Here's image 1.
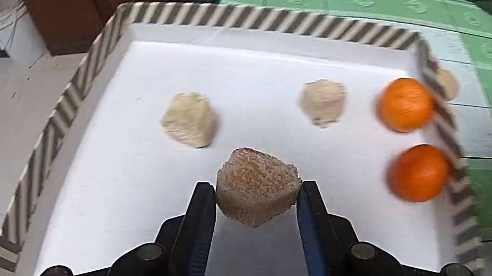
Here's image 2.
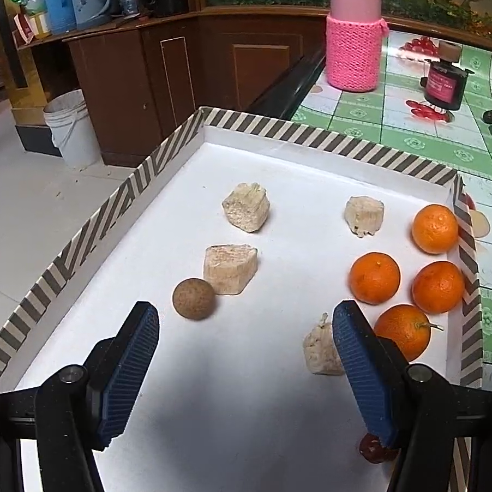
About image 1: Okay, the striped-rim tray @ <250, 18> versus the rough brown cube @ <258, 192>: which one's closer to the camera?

the rough brown cube

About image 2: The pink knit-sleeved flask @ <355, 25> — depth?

about 350 millimetres

